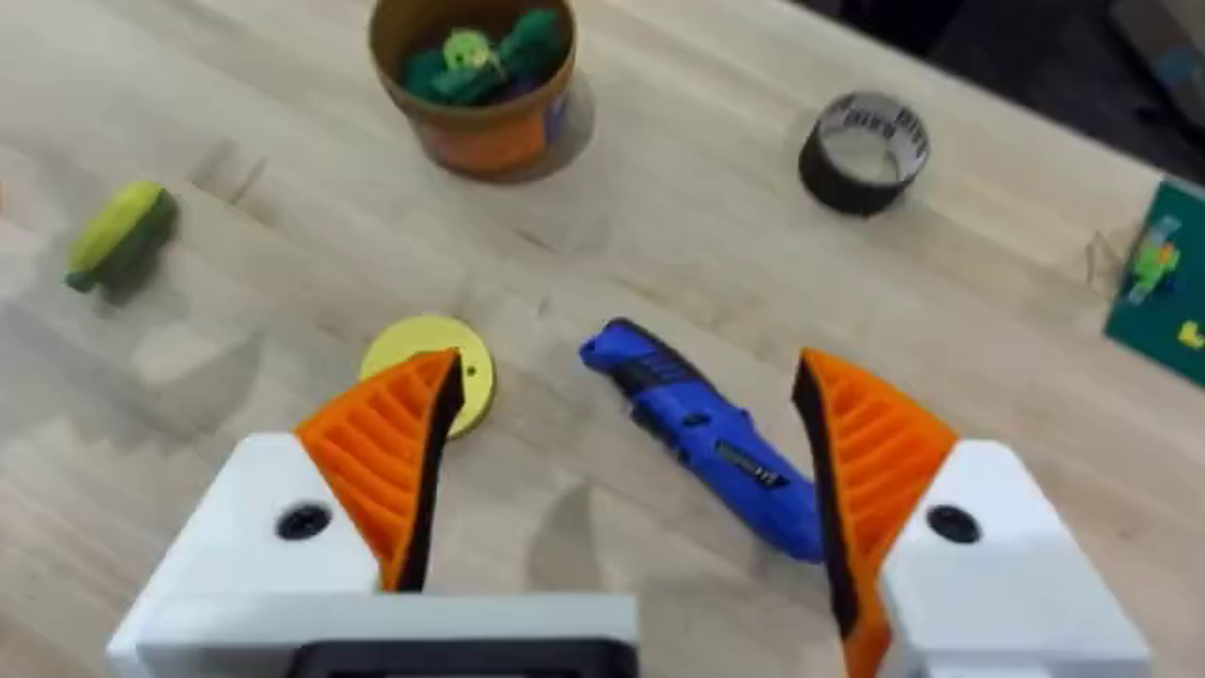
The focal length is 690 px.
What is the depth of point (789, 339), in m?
0.510
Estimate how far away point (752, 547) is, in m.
0.461
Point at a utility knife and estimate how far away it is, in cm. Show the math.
Location: (706, 435)
Edge pixels: (687, 468), (743, 409)
Size in the image = sqrt((743 - 687)^2 + (468 - 409)^2) = 81 px
Real size ≈ 5.3 cm
Distance from the camera = focal length * real size / size in the image = 690 * 5.3 / 81 = 45.1 cm
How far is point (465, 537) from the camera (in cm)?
45.4
